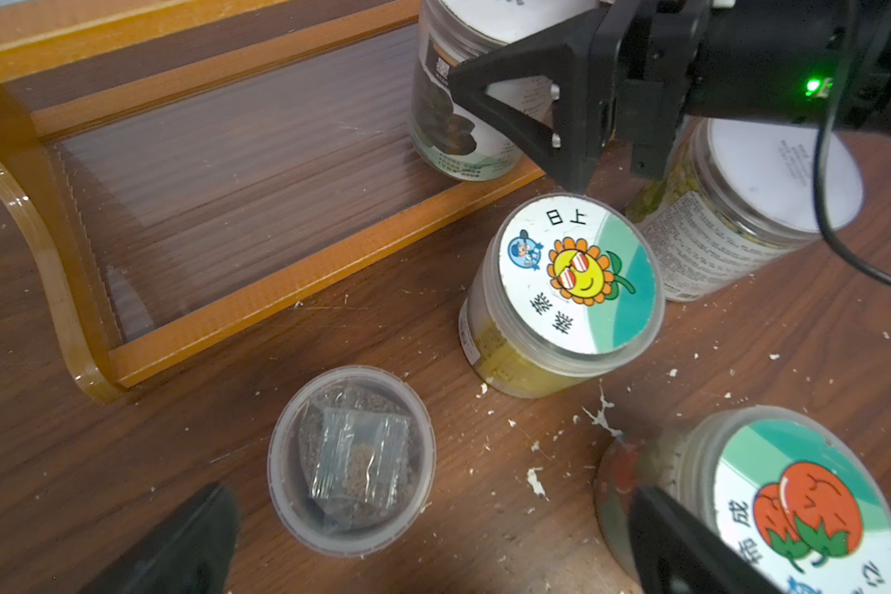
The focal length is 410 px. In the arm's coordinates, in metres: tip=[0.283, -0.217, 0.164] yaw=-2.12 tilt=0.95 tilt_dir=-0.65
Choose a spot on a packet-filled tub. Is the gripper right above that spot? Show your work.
Packet-filled tub: at (350, 452)
Spot straight below the gripper: (398, 487)
Error right in the picture ~ -0.020 m
Error up in the picture ~ 0.012 m
Picture right, in the arm's axes = (cos(yaw), sin(yaw)) = (cos(-2.12), sin(-2.12)) = (-0.522, -0.853)
Picture up, in the arm's axes = (-sin(yaw), cos(yaw)) = (0.853, -0.522)
Move = error right * picture right + error up * picture up = -0.020 * (-0.522, -0.853) + 0.012 * (0.853, -0.522) = (0.021, 0.011) m
Target = tip + move = (0.283, -0.217) + (0.021, 0.011) = (0.304, -0.206) m
Length of the move = sqrt(0.021**2 + 0.011**2) = 0.024 m
Lined up (within 0.02 m)? 0.024 >= 0.02, so no
